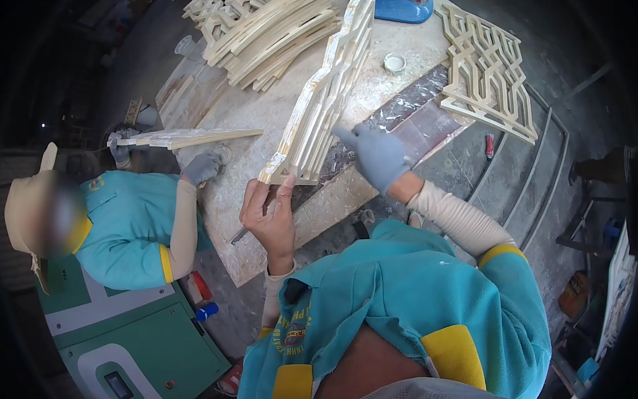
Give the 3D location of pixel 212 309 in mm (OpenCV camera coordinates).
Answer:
(-1052, 1070, 1682)

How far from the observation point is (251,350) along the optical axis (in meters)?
0.220

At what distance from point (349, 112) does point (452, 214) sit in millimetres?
376

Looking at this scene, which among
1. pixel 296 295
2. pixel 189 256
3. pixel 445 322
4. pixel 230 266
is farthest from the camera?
pixel 230 266

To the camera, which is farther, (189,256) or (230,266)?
(230,266)

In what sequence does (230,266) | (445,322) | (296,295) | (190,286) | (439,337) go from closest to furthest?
1. (439,337)
2. (445,322)
3. (296,295)
4. (230,266)
5. (190,286)

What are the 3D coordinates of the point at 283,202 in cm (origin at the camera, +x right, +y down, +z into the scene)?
(-4.7, 0.4, 28.1)

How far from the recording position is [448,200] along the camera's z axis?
292 mm

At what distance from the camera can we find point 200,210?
2.258ft

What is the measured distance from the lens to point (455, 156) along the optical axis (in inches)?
46.30

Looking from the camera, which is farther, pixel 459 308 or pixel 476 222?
pixel 476 222

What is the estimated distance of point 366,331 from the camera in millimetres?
178

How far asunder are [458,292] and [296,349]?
0.190m

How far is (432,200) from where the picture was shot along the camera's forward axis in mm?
296

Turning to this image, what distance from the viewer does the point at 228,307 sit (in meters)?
1.710

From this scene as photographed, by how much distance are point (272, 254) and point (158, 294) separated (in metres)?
1.893

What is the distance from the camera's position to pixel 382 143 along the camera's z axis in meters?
0.310

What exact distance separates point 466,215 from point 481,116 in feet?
1.091

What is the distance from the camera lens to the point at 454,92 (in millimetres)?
412

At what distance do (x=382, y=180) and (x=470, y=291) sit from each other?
0.683 ft

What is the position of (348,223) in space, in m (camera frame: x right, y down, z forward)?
(0.193, 0.158, 1.385)

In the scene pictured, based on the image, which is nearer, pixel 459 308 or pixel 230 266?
pixel 459 308

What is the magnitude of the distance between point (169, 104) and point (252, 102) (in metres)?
0.500
